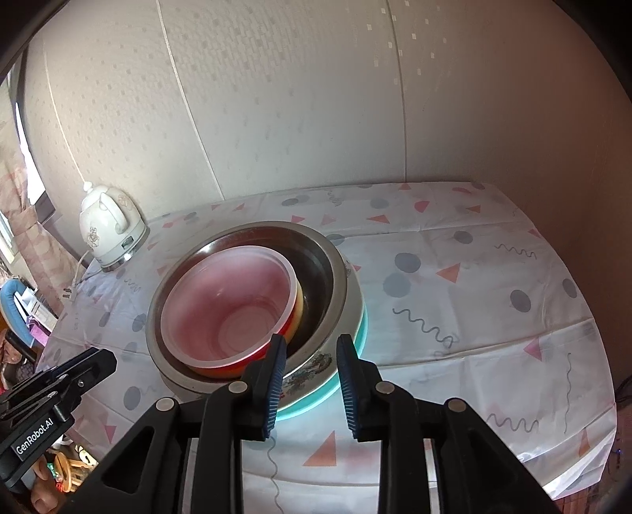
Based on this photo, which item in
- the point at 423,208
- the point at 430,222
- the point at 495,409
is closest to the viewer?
the point at 495,409

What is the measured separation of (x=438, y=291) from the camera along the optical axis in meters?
0.235

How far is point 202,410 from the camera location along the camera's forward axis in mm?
69

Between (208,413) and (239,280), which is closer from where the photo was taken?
(208,413)

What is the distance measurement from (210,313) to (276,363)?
0.143 meters

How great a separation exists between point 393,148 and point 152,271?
502mm

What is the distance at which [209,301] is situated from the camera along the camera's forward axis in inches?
8.48

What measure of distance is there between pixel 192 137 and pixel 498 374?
590 mm

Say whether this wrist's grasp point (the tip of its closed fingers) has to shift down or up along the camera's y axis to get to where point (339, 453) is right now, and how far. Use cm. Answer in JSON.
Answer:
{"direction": "down", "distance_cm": 10.0}

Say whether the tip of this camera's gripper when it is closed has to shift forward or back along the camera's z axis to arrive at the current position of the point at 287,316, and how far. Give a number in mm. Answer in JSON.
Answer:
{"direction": "forward", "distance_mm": 23}

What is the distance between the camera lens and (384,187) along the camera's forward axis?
0.405 m

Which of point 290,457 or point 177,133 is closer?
point 290,457

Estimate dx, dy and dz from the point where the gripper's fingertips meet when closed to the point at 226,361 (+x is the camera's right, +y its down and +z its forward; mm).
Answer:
(-54, 16, 9)

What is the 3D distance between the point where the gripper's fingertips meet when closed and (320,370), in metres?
0.040

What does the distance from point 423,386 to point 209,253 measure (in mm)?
235

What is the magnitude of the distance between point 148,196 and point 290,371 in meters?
0.566

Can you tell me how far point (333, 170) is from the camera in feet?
1.475

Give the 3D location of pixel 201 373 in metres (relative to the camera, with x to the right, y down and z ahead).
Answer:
(-0.075, 0.066, 0.144)

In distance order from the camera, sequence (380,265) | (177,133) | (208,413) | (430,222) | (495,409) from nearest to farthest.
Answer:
(208,413), (495,409), (380,265), (430,222), (177,133)

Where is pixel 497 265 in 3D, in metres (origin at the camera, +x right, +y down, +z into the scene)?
(0.229, -0.014, 0.237)

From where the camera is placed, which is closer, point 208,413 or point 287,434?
point 208,413

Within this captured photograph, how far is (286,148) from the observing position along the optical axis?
16.43 inches

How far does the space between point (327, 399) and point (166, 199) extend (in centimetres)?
54.6

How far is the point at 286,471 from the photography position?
0.472 ft

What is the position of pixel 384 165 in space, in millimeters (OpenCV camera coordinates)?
(146, -222, 435)

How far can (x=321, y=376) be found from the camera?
0.153m

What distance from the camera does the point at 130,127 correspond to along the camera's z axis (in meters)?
0.338
